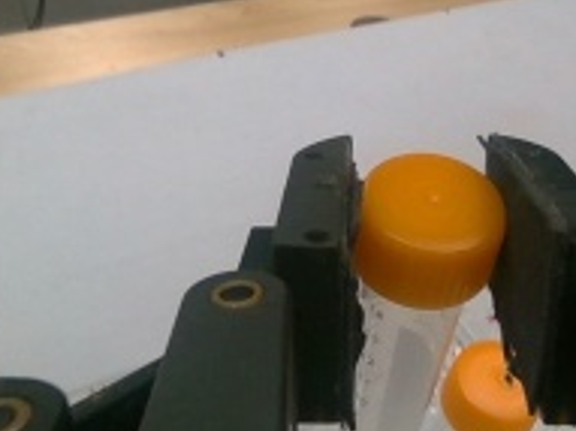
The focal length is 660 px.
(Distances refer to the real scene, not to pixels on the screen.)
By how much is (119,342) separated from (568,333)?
22.7 centimetres

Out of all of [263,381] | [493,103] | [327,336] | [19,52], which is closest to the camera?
[263,381]

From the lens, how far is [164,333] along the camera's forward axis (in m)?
0.282

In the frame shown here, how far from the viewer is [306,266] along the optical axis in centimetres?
7.8

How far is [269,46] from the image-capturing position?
1.475 ft

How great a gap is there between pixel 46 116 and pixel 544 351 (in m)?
0.348

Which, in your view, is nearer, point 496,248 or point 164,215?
point 496,248

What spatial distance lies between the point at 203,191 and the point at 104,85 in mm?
109

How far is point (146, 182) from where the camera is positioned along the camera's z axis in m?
0.345

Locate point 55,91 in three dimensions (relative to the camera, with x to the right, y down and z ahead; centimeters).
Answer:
(-13.5, -7.3, 39.4)

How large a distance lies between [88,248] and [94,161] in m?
0.062

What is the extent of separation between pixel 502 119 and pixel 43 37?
0.321 meters

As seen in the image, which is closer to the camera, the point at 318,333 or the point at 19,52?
the point at 318,333

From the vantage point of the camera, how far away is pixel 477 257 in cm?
9.1

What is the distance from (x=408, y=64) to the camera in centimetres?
45.0

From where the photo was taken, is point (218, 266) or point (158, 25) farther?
point (158, 25)

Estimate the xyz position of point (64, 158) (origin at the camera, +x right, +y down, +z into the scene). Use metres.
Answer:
(-0.116, -0.031, 0.353)

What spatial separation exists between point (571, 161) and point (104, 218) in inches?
10.73

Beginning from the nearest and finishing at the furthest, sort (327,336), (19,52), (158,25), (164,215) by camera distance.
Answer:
(327,336) < (164,215) < (19,52) < (158,25)

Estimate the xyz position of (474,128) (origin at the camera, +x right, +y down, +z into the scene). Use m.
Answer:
(0.119, -0.056, 0.404)

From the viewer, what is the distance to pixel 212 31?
496mm

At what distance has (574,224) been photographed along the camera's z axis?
0.076 meters

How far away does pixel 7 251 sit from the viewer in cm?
30.6
